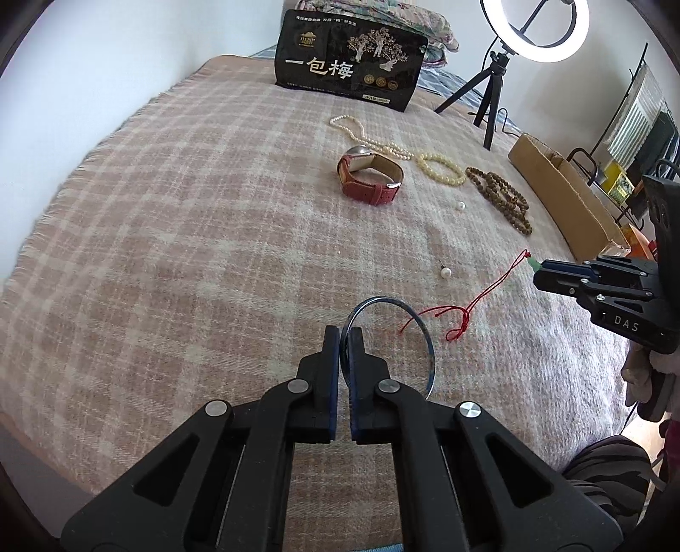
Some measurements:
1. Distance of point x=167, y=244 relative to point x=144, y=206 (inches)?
~2.1 in
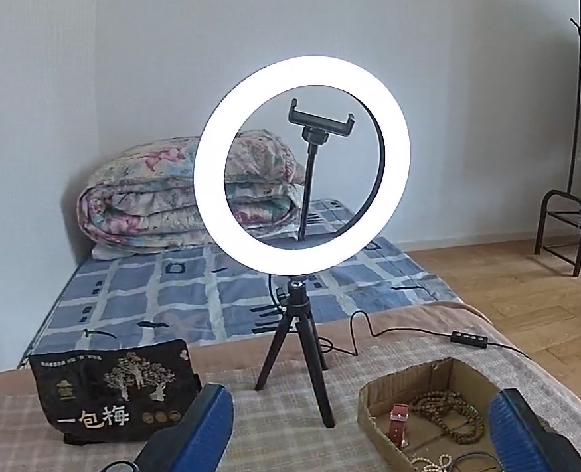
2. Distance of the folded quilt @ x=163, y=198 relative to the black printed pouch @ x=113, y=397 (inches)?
~32.7 in
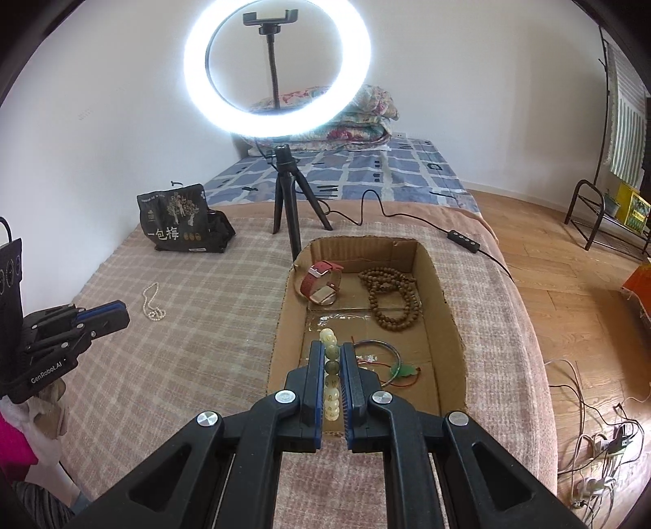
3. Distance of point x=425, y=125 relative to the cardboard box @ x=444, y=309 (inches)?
~58.9 in
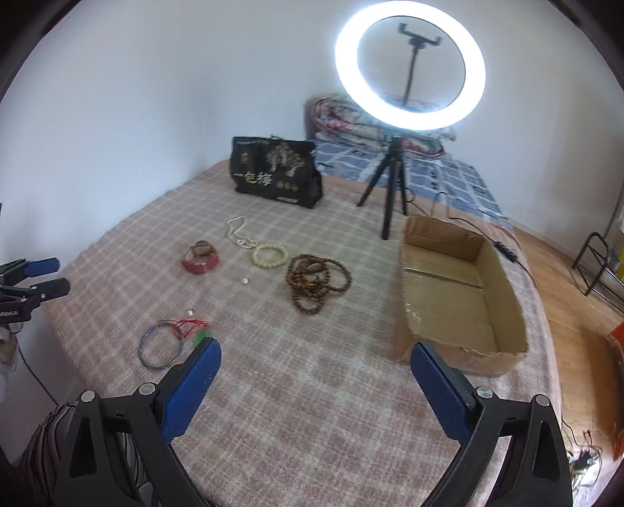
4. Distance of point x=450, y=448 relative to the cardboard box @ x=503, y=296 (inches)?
~9.0 in
